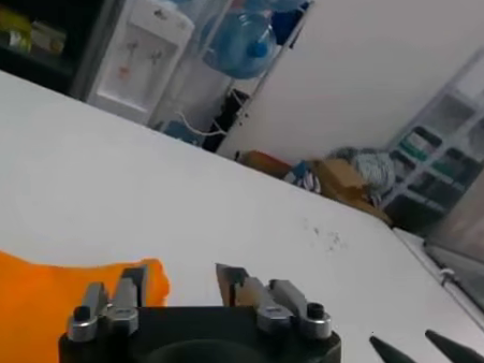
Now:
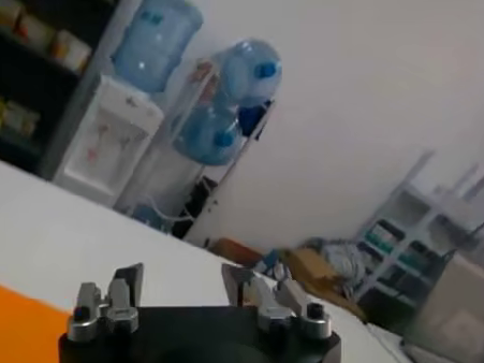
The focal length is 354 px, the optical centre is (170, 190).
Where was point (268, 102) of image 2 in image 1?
[306, 4]
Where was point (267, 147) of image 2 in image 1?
[302, 55]
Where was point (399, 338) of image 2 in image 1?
[422, 240]
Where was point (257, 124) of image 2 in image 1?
[291, 30]
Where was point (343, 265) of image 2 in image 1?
[373, 174]
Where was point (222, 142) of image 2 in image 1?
[255, 52]
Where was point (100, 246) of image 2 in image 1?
[158, 167]
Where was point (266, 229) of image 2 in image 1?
[297, 140]
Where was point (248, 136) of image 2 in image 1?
[282, 45]
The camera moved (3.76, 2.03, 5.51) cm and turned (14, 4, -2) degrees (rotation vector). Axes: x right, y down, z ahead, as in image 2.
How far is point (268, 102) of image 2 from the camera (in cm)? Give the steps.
Match in image 1: (306, 4)
Lens distortion: small
With the camera's turn undone = (306, 4) rotated by (-14, -4, 2) degrees = (272, 110)
Shift in y = 110 − 102 = 8 px, too small to triangulate
Estimated depth ≈ 160.4 cm
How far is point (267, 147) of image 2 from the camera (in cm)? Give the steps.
Match in image 1: (302, 55)
Lens distortion: small
With the camera's turn undone = (302, 55) rotated by (-14, -4, 2) degrees = (271, 153)
Shift in y = 153 − 147 = 6 px, too small to triangulate
Estimated depth ≈ 205.9 cm
